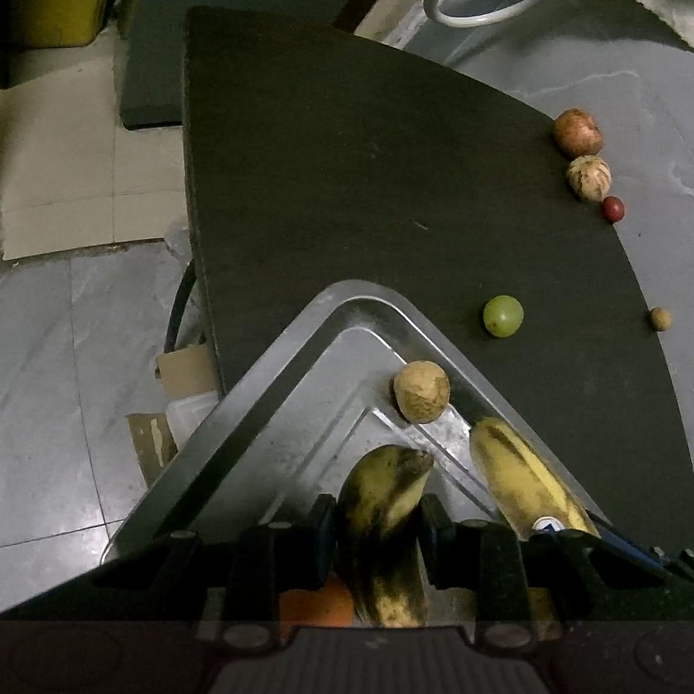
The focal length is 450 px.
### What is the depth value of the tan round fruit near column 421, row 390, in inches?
8.2 inches

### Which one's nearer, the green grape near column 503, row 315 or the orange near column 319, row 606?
The orange

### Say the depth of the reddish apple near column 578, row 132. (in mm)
413 millimetres

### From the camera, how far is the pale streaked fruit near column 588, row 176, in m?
0.392 metres

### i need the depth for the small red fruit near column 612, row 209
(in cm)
44.7 centimetres

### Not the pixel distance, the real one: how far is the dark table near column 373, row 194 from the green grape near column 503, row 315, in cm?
11.0 centimetres

